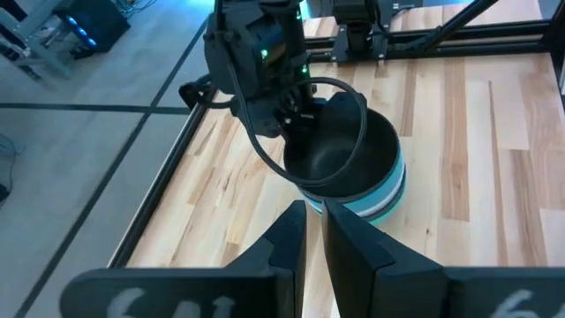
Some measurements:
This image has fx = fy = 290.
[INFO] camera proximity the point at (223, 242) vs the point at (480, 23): The point at (223, 242).
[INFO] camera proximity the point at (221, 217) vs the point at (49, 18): The point at (221, 217).
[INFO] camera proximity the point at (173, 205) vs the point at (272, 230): The point at (272, 230).
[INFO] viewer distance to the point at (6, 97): 3.23 m.
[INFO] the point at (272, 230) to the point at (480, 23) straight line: 0.77 m.
